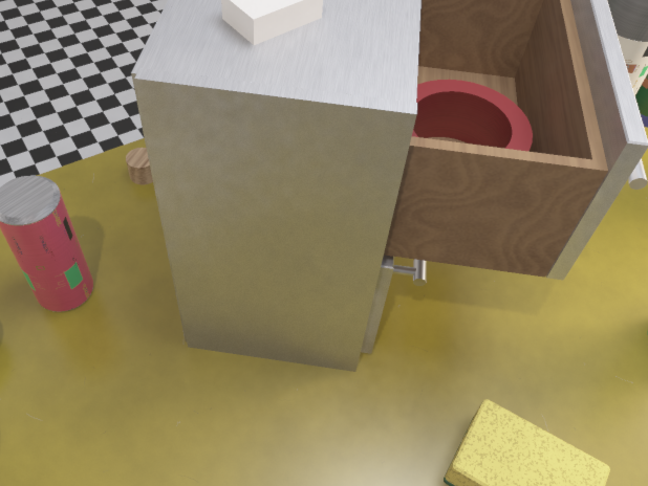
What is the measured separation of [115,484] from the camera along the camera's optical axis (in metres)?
0.497

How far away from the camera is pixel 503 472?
49.0 cm

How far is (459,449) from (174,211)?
0.935 feet

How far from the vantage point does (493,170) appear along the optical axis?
38.7 cm

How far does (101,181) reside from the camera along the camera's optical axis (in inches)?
27.31

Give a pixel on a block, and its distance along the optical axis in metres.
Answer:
[272,5], 0.366 metres

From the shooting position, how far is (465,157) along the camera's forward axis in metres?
0.382

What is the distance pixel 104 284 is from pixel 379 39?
1.224ft

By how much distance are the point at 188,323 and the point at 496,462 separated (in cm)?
27.2

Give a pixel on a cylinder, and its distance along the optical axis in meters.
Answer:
[138,166], 0.676 meters

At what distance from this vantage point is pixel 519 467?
1.618ft

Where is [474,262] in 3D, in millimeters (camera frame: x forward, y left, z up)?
(458, -107, -14)

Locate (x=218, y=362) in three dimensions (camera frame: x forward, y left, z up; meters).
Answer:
(0.569, 0.095, -0.107)

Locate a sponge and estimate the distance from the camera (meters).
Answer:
(528, 478), 0.489 meters

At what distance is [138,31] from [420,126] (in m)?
1.795

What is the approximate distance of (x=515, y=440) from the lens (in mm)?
506

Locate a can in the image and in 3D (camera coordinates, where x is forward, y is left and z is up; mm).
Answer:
[43,241], at (508, 226, 1)

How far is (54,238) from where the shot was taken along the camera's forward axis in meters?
0.513
